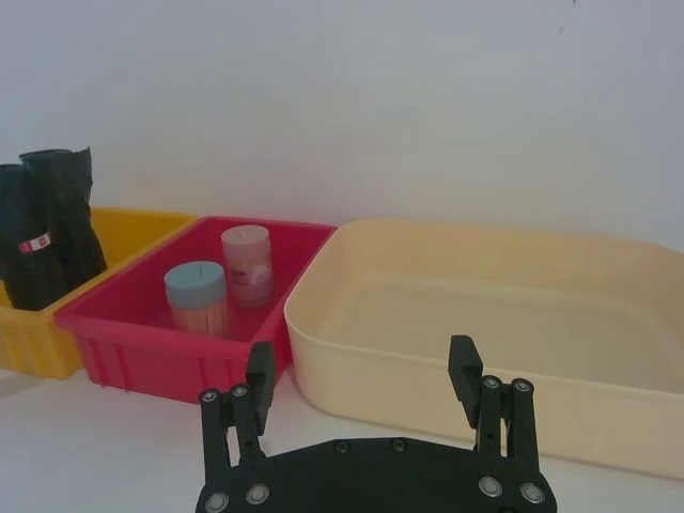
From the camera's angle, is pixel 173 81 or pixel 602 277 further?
pixel 173 81

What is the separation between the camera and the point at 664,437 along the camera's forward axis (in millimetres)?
257

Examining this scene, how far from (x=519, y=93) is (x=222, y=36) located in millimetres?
340

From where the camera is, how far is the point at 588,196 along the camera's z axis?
468mm

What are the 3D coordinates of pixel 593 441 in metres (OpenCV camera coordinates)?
(0.164, 0.122, 0.272)

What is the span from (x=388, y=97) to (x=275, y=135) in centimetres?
14.6

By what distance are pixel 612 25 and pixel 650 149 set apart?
5.17 inches

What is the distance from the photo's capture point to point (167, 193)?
588 mm

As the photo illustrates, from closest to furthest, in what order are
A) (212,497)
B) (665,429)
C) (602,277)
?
(212,497) → (665,429) → (602,277)

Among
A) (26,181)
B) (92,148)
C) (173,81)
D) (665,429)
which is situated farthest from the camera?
(92,148)

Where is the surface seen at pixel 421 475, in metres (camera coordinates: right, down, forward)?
(0.019, 0.054, 0.102)

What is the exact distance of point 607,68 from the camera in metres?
0.42

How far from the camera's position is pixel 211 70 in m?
0.51

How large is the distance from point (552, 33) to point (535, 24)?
19 millimetres

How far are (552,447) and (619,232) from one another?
0.30 metres

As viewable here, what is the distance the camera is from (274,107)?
0.51 meters

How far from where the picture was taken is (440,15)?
0.43m

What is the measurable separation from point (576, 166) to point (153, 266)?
46.4 centimetres

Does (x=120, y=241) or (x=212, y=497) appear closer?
(x=212, y=497)

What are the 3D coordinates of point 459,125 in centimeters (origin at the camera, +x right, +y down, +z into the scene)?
(13.0, -14.5, 46.9)

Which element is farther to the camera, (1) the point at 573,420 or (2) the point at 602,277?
(2) the point at 602,277

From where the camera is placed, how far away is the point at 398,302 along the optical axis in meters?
0.47

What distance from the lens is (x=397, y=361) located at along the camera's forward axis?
0.897 ft
